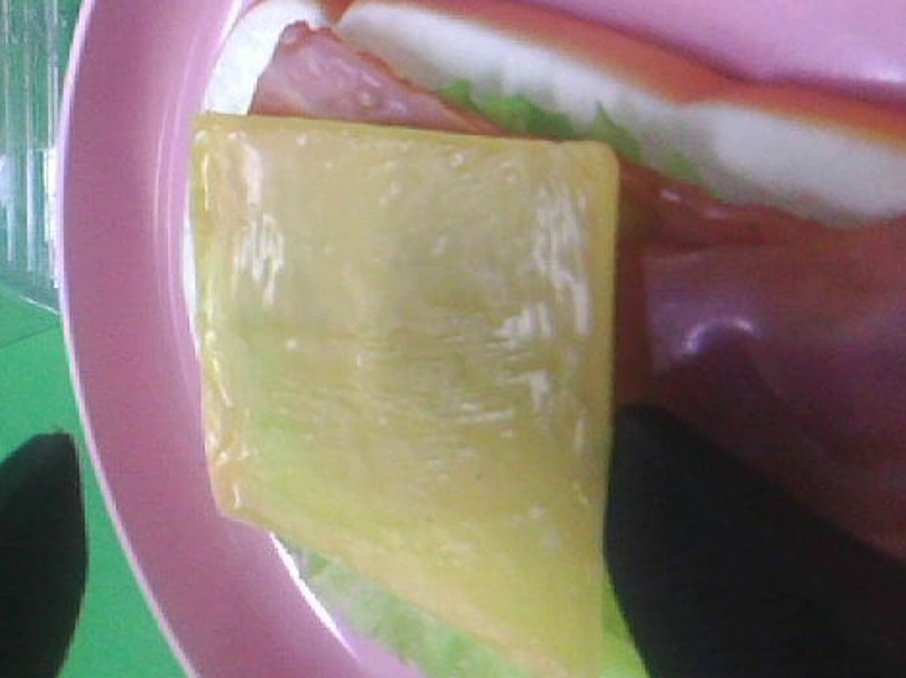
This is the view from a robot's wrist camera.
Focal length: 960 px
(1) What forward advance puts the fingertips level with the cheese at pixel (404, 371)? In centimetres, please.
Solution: 2.4
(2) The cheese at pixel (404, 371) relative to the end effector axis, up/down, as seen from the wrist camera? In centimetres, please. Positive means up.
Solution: 0.3
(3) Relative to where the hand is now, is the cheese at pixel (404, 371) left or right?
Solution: right
